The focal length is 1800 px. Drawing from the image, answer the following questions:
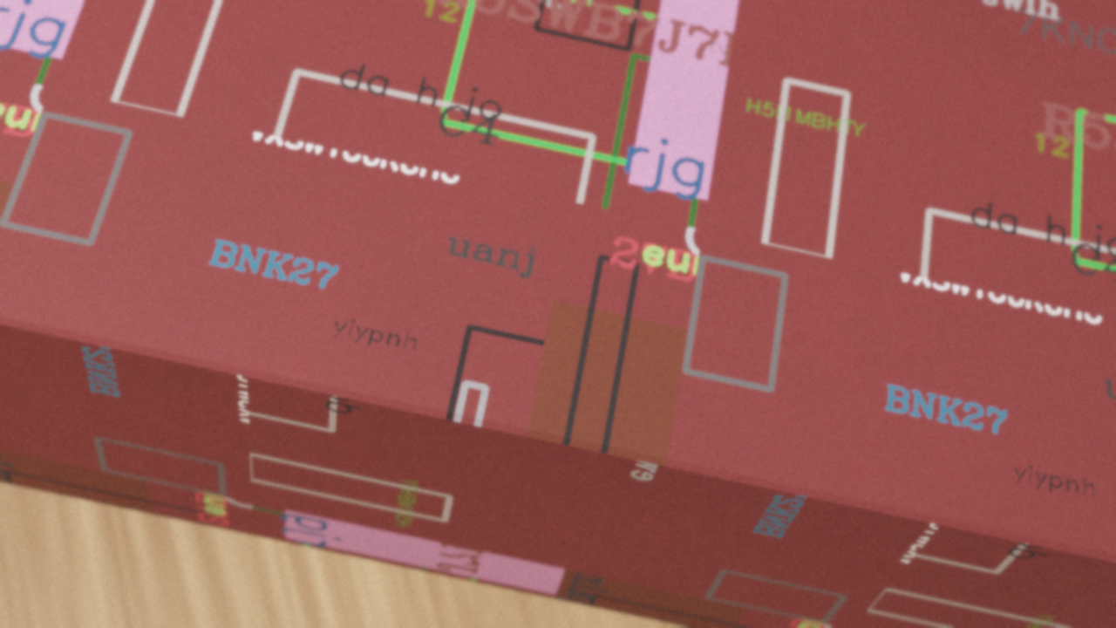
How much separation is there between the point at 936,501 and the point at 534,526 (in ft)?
0.199

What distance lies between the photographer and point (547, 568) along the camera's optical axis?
285 millimetres

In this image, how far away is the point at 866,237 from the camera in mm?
266

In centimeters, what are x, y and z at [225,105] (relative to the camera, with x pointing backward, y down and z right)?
(-26.2, -3.0, -4.8)

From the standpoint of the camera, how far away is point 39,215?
0.250m

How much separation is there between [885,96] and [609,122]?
0.145 feet

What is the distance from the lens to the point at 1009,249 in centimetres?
26.8

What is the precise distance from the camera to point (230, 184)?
0.840 feet

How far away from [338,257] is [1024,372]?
99 mm

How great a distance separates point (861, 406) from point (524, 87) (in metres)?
0.069

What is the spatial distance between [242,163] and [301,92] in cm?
1.5

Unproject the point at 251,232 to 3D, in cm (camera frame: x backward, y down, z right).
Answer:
(-25.3, -1.1, -4.3)

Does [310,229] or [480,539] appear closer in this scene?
[310,229]

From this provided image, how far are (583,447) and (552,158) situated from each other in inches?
1.82

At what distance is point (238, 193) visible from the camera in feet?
0.838

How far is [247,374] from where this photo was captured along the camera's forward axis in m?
0.243

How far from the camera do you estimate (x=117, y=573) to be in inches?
11.37

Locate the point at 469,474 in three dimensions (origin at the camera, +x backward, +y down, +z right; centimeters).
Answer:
(-25.8, 2.3, -1.3)

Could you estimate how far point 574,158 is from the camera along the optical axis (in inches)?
10.47

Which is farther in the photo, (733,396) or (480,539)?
(480,539)
